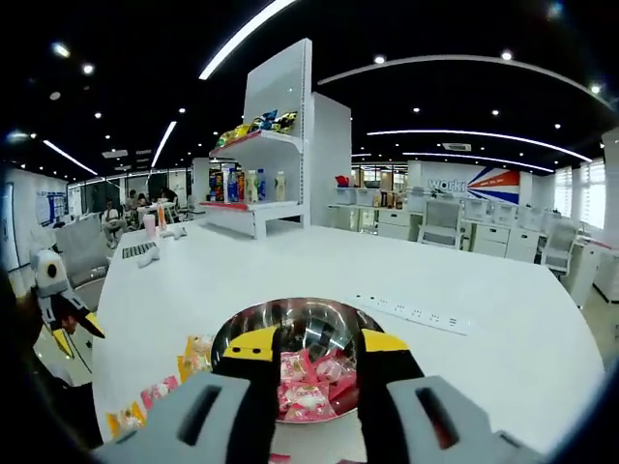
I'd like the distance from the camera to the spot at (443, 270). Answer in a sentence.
That's 581 mm.
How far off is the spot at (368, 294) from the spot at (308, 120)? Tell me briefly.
approx 1066 mm
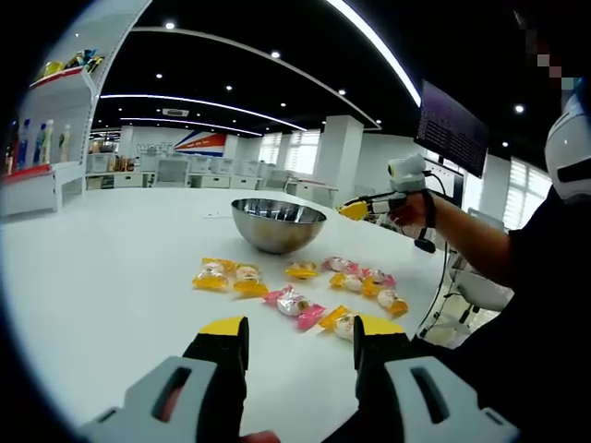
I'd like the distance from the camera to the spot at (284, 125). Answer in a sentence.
That's 5655 mm.
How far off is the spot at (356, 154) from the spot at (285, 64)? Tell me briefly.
approx 2844 mm
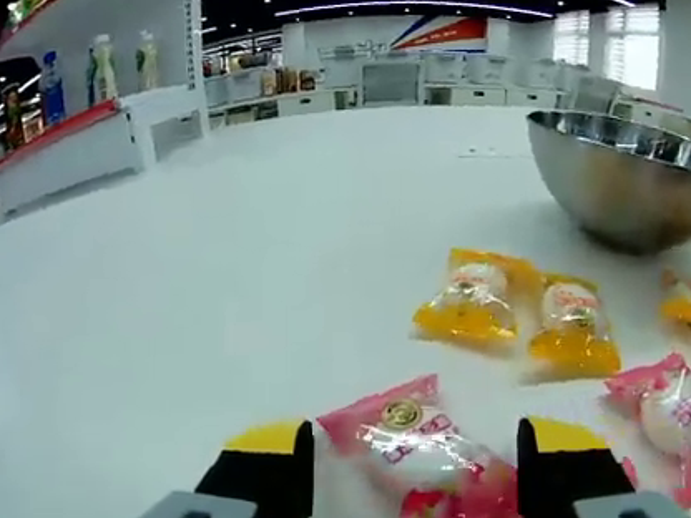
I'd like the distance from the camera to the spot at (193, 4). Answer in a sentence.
That's 742 mm.
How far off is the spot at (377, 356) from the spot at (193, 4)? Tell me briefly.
approx 1074 mm
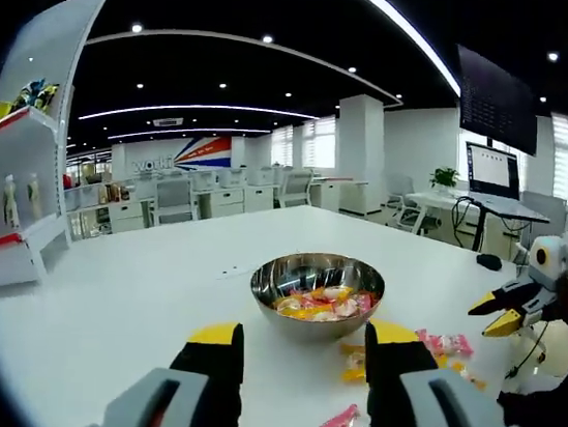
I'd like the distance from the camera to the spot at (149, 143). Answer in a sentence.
That's 5926 mm.
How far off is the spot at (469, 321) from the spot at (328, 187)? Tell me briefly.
approx 2969 mm
